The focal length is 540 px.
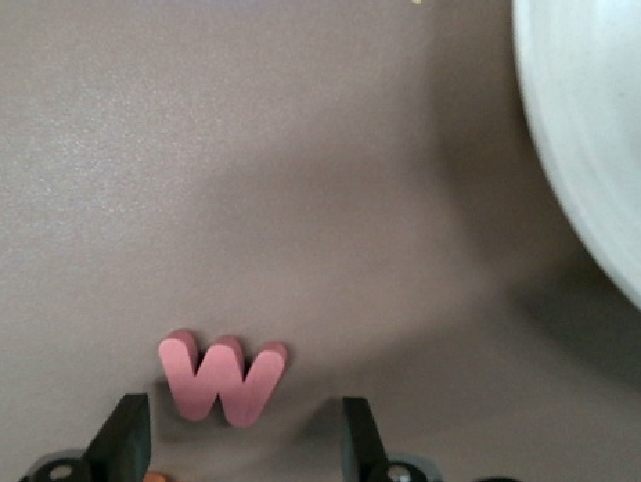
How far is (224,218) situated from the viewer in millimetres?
151

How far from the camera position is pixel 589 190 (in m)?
0.13

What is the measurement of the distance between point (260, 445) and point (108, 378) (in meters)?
0.05

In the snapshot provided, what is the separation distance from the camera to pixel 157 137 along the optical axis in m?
0.15

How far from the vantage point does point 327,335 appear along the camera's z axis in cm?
15.7

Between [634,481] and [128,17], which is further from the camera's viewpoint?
[634,481]

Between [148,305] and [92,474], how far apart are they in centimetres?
5.3

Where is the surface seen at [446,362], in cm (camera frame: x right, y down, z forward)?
(3.6, 3.5, 15.8)

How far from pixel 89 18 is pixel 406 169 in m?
0.10

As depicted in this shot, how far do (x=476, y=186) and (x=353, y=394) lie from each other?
69 millimetres

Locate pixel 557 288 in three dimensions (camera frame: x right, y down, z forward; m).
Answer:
(0.066, 0.013, 0.154)

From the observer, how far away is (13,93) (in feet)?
0.48

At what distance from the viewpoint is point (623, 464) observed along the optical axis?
0.16 meters

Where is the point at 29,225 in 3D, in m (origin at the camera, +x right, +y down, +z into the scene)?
(-0.086, -0.005, 0.152)

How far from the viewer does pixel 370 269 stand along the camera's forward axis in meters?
0.15

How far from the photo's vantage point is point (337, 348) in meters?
0.16

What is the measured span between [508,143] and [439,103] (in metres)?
0.02

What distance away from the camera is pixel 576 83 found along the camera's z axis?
0.14 meters

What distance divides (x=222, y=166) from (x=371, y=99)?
45mm
